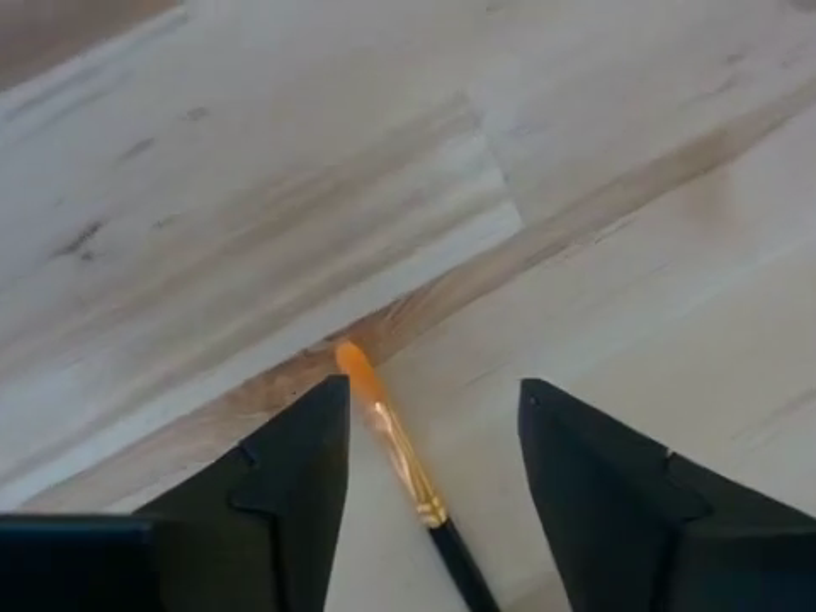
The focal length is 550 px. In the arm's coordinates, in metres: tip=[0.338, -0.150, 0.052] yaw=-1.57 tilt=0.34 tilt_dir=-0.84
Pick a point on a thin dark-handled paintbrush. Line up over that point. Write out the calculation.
Thin dark-handled paintbrush: at (415, 485)
Going straight down, the gripper lands at: (380, 363)
Gap right in the image ≈ 0.009 m
Gap up in the image ≈ -0.034 m
Image right, in the arm's axes = (cos(yaw), sin(yaw)) = (cos(-1.57), sin(-1.57)) = (0.001, -1.000)
Image up, in the arm's axes = (-sin(yaw), cos(yaw)) = (1.000, 0.001)
Move = gap right · image right + gap up · image up = 0.009 · (0.001, -1.000) + (-0.034) · (1.000, 0.001) = (-0.034, -0.009) m
Goal = tip + move = (0.338, -0.150) + (-0.034, -0.009) = (0.304, -0.159) m
Distance to move = √((-0.034)² + (-0.009)²) = 0.035 m
Lined up before moving (within 0.02 m)? 0.035 ≥ 0.02, so no
